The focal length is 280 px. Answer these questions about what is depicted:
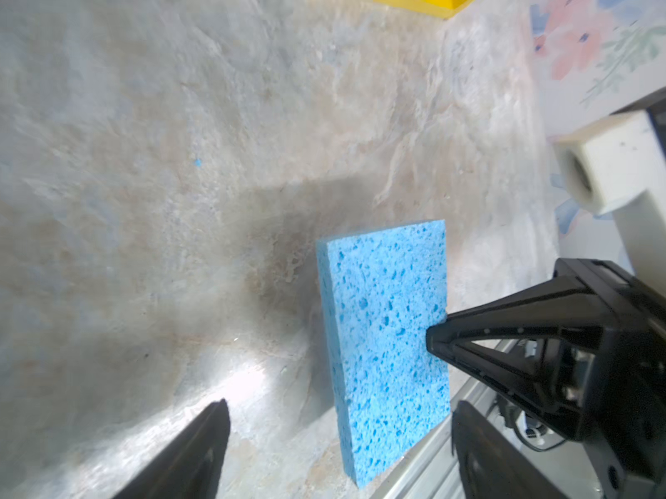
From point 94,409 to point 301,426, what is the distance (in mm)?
103

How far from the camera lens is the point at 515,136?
1.352 ft

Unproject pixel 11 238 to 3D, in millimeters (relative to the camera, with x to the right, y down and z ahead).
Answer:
(-115, -4, 103)

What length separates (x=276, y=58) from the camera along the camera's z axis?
17.3cm

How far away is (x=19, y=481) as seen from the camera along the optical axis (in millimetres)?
99

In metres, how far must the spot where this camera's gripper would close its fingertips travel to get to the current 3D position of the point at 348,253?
0.059

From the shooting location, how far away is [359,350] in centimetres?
12.9

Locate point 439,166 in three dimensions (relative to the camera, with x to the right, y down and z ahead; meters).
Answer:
(0.107, -0.077, 0.279)

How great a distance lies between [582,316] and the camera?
117 mm

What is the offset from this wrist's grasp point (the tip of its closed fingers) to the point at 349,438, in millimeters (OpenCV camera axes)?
(6, 33, 40)

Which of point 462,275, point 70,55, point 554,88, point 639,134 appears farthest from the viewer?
point 554,88

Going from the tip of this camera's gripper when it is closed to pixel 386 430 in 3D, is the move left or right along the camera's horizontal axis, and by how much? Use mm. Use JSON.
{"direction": "right", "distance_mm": 27}

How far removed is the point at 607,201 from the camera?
10.2 centimetres

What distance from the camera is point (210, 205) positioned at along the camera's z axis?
145 millimetres

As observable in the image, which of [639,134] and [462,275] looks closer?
[639,134]

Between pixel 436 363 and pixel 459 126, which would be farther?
pixel 459 126

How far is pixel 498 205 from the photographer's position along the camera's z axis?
0.363m

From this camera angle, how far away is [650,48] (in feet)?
1.446

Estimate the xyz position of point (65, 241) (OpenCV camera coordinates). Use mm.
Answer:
(-104, -3, 111)

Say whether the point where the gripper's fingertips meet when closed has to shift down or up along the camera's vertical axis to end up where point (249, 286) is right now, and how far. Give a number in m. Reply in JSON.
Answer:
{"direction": "up", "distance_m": 0.034}

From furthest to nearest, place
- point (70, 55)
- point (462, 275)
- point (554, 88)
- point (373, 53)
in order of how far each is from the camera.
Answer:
point (554, 88) > point (462, 275) > point (373, 53) > point (70, 55)

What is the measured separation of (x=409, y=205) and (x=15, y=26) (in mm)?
233

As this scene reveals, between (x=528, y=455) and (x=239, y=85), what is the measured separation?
1.681 ft

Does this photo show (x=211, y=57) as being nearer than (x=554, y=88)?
Yes

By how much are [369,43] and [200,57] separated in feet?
0.459

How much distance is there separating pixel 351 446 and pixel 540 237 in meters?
0.482

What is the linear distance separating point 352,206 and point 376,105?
86 millimetres
